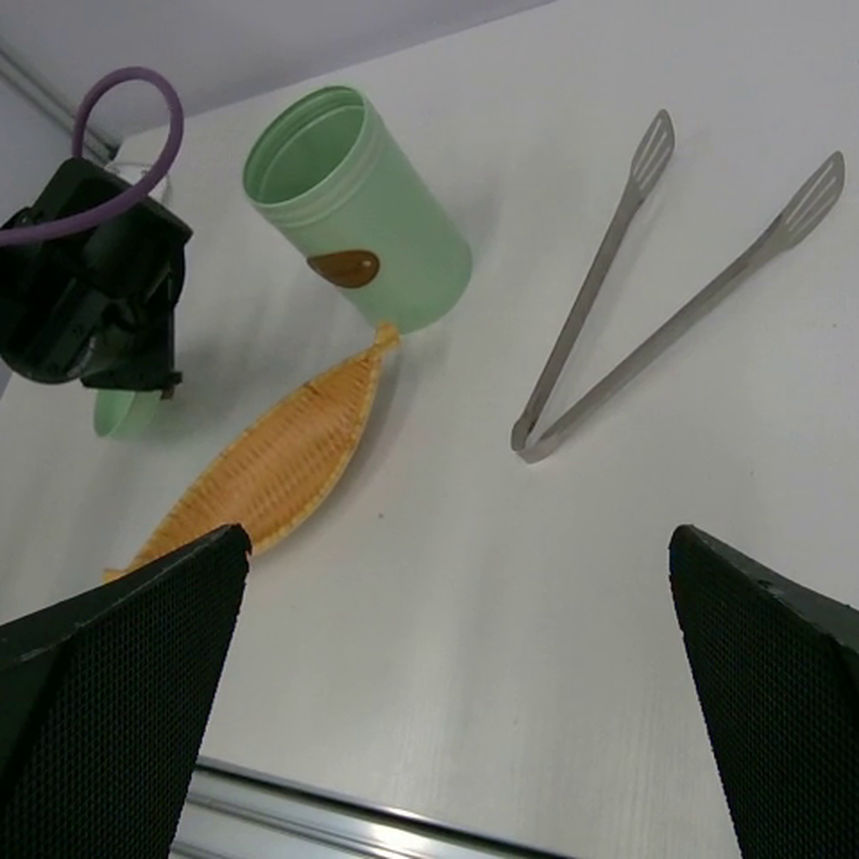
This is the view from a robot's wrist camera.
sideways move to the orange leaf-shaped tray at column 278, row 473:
14.3 cm left
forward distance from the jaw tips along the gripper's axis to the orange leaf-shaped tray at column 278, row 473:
24.5 cm
